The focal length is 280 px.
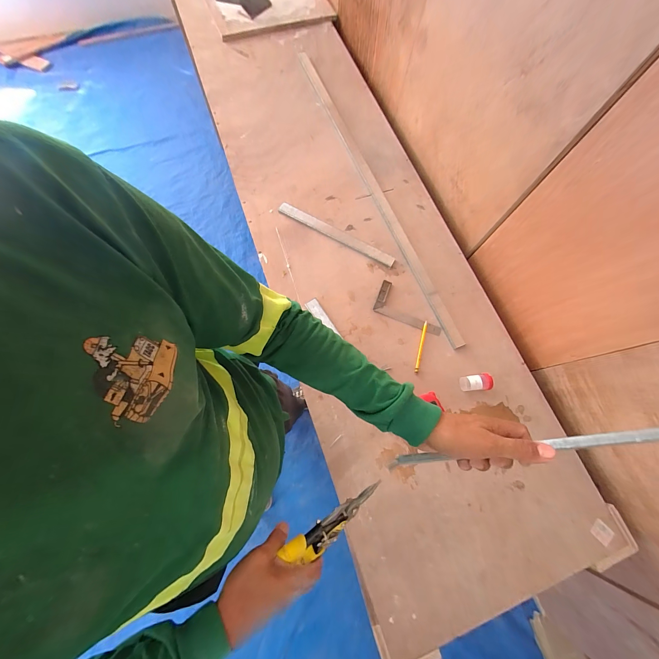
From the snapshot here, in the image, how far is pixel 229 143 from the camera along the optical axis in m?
0.927

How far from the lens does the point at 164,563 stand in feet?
0.859

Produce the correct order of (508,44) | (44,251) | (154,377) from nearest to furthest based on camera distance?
(44,251)
(154,377)
(508,44)

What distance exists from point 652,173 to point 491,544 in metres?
0.760

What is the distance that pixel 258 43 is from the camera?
1.024m

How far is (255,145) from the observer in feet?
3.027

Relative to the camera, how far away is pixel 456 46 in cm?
67.8

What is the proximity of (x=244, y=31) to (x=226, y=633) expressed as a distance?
1.677 meters

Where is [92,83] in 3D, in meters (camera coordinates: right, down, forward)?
(-1.534, -1.592, 1.830)

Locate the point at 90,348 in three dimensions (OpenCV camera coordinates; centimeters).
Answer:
(-16.0, 1.3, 19.0)

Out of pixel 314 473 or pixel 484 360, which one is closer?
pixel 484 360

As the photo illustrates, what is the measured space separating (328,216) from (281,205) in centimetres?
14.8

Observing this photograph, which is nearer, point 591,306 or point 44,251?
point 44,251

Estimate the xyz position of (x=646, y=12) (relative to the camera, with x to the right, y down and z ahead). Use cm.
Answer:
(43.4, -43.3, 38.7)

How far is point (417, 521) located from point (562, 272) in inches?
25.61

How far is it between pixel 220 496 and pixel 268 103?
1251mm

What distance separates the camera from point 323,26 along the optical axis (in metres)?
1.063

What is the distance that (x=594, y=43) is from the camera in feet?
1.484

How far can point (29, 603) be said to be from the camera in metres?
0.171

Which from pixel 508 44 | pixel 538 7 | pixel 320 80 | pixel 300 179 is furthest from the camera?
pixel 320 80

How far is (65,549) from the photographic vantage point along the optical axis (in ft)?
0.611

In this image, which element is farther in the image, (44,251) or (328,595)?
(328,595)

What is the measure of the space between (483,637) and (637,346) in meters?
1.332
